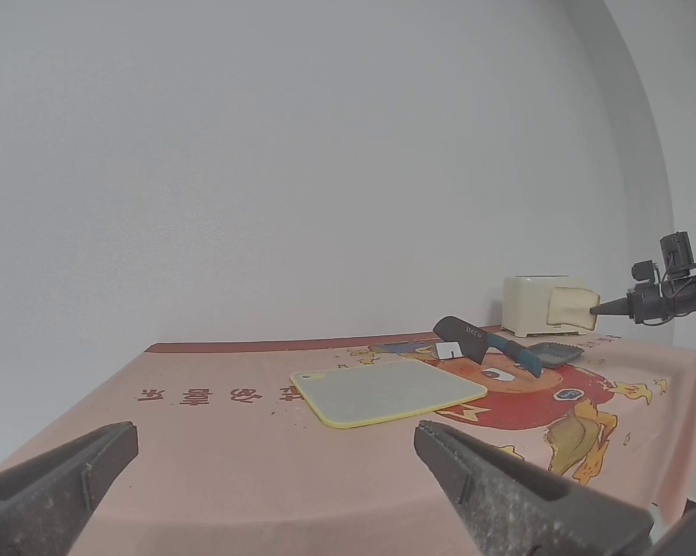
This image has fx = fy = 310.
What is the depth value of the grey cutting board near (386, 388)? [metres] 0.46 m.
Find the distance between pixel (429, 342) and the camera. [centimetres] 78 cm.
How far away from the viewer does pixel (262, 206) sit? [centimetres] 76 cm.
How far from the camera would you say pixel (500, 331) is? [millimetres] 890 mm.
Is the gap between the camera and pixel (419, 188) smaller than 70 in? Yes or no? Yes.
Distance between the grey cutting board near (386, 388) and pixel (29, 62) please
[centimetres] 137 cm.
